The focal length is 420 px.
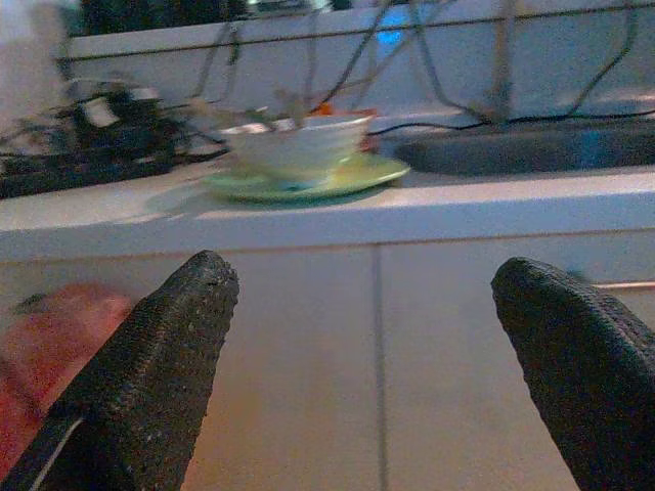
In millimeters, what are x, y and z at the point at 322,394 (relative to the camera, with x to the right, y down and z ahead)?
(-7, 165, 468)

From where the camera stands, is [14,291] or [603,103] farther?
[603,103]

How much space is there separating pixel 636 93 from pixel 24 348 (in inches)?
41.65

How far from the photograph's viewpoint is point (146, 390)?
61 mm

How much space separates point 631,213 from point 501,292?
0.35 m

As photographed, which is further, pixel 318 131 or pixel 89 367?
pixel 318 131

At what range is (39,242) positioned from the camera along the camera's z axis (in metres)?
0.40

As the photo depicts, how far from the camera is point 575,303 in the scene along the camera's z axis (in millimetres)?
72

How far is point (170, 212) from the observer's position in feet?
1.37

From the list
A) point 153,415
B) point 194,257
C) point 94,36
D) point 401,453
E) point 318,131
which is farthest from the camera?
point 94,36

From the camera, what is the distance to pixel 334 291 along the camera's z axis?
41.1 centimetres

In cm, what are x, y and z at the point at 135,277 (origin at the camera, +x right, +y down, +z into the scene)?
(-19.3, 2.9, 41.2)

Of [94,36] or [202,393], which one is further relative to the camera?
[94,36]

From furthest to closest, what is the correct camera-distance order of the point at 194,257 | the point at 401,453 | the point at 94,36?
1. the point at 94,36
2. the point at 401,453
3. the point at 194,257

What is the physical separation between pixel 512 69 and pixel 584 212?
539mm

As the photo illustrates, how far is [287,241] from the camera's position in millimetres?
388

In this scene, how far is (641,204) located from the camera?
13.97 inches

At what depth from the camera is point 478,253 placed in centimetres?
38.4

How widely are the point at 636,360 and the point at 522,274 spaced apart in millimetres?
33

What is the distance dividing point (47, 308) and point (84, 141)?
1.474ft

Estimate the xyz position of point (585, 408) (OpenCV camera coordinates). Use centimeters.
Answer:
(4.3, 2.7, 6.8)

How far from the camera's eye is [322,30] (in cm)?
75.0

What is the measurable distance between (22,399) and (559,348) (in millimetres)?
486
